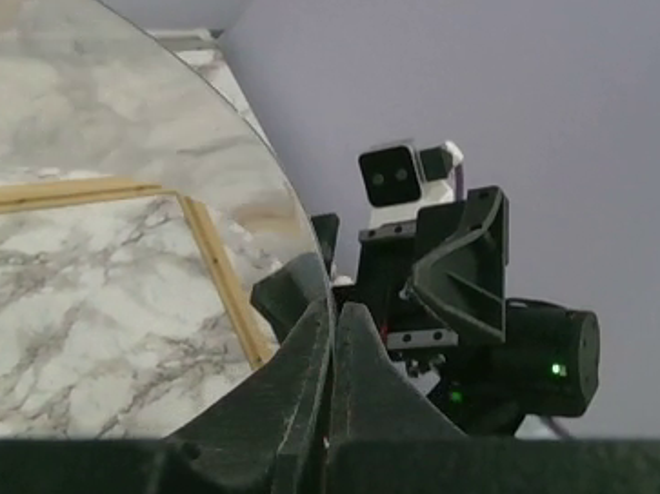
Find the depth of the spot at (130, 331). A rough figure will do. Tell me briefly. Roughly 72 cm.
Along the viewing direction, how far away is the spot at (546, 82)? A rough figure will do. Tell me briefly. Maybe 78 cm.
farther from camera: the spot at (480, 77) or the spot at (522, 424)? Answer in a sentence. That would be the spot at (480, 77).
